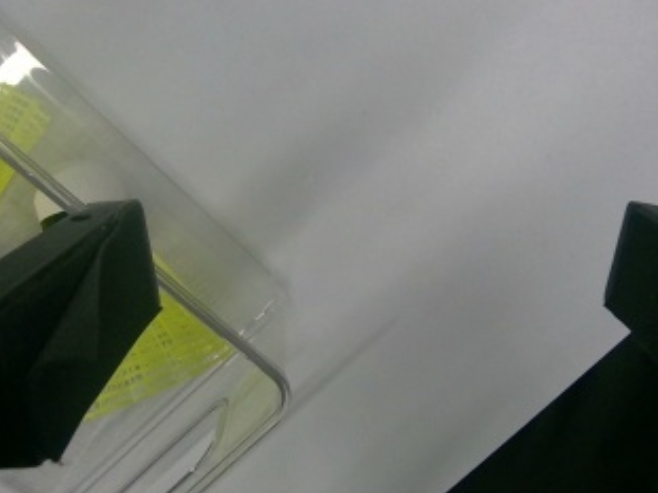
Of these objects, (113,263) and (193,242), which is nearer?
(113,263)

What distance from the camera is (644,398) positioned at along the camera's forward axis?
0.258 meters

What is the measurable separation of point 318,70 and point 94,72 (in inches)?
3.13

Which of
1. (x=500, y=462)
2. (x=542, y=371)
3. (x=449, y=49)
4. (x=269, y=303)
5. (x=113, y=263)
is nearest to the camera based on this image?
(x=113, y=263)

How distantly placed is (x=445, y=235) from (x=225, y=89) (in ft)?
0.346

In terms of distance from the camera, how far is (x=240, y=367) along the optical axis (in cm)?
20.2

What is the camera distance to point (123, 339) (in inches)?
3.22

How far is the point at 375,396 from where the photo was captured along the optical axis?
0.212m

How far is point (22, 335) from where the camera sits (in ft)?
0.191

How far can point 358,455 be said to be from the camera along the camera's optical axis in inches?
8.65

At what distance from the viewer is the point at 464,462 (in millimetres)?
227

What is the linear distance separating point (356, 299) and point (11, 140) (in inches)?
5.51

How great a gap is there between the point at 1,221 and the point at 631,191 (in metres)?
0.259

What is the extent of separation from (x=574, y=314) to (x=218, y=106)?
0.182 metres

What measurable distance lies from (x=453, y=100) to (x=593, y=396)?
19.4 centimetres

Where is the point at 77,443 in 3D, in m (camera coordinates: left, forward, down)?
(0.108, 0.205, 0.085)

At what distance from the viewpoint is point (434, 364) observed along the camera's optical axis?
8.28 inches

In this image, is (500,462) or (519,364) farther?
(500,462)

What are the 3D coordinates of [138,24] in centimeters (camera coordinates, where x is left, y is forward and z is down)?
(6.6, 16.4, -7.8)

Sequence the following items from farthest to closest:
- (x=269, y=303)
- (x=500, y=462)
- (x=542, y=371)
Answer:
(x=500, y=462), (x=542, y=371), (x=269, y=303)

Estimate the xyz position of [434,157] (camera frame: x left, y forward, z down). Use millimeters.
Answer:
(-44, 185, -36)

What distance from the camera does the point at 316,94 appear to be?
0.574ft

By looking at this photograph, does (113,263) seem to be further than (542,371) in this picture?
No
